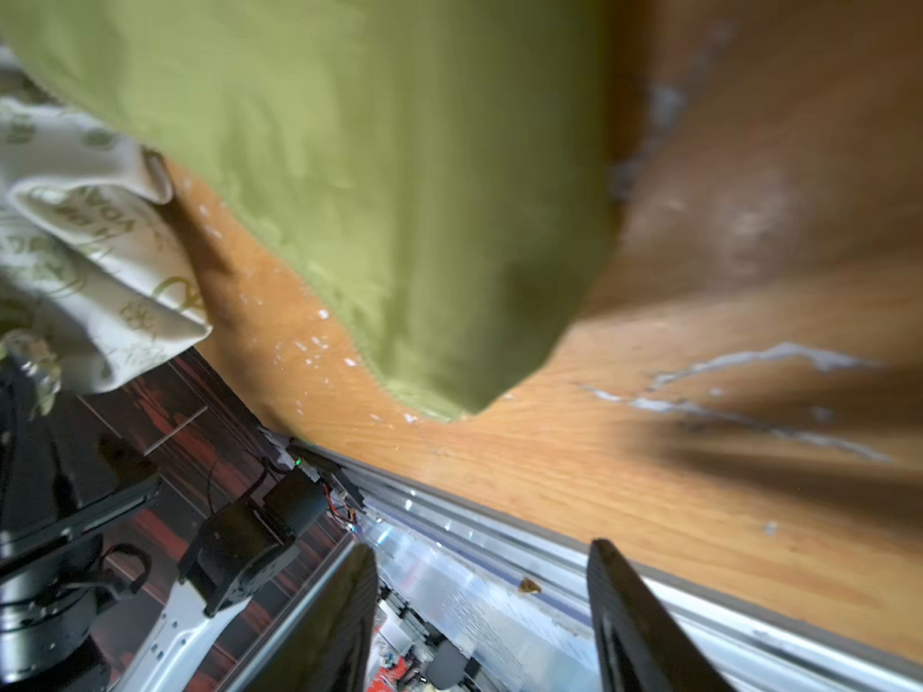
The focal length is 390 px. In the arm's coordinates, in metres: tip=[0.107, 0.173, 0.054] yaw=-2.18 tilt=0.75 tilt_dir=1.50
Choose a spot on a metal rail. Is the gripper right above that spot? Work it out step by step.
Metal rail: at (511, 540)
Going straight down, the gripper lands at: (563, 428)
Error right in the picture ≈ -0.010 m
Error up in the picture ≈ -0.117 m
Picture right, in the arm's axes = (cos(yaw), sin(yaw)) = (cos(-2.18), sin(-2.18)) = (-0.572, -0.820)
Picture up, in the arm's axes = (-sin(yaw), cos(yaw)) = (0.820, -0.572)
Move = error right × picture right + error up × picture up = -0.010 × (-0.572, -0.820) + (-0.117) × (0.820, -0.572) = (-0.090, 0.075) m
New position = tip + move = (0.107, 0.173) + (-0.090, 0.075) = (0.017, 0.248) m
Distance to move = √((-0.090)² + 0.075²) = 0.117 m
Lined up (within 0.02 m)? 0.117 ≥ 0.02, so no
